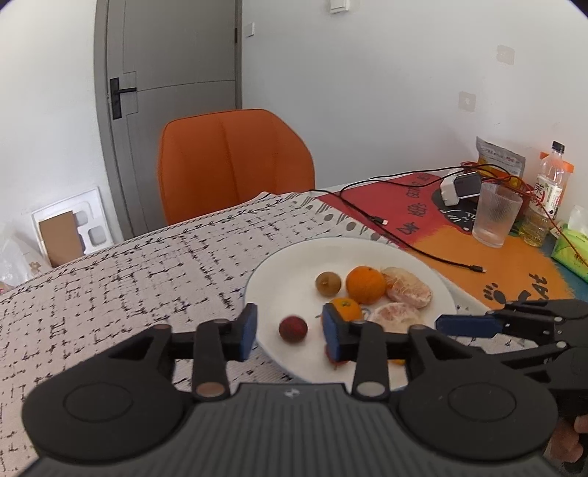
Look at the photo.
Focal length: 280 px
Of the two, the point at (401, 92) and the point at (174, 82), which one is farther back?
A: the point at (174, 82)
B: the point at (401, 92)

A

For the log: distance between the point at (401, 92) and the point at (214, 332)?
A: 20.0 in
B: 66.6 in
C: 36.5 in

C

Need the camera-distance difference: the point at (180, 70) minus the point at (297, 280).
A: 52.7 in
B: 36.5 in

B

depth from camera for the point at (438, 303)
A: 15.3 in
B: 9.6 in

B

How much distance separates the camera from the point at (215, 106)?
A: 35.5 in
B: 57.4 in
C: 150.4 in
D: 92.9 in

B

